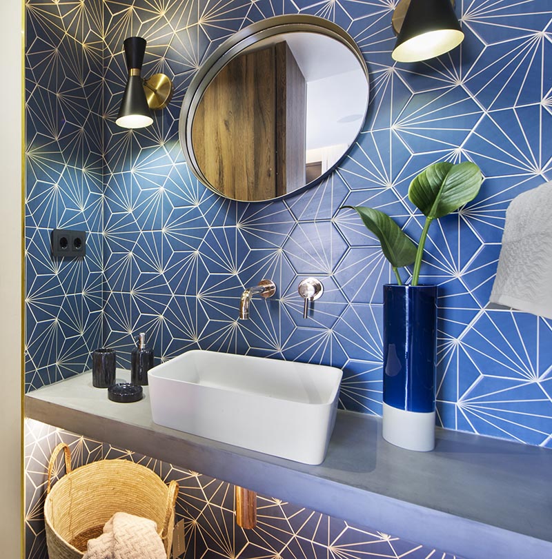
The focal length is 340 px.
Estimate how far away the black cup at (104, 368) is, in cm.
116.8
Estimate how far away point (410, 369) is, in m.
0.782
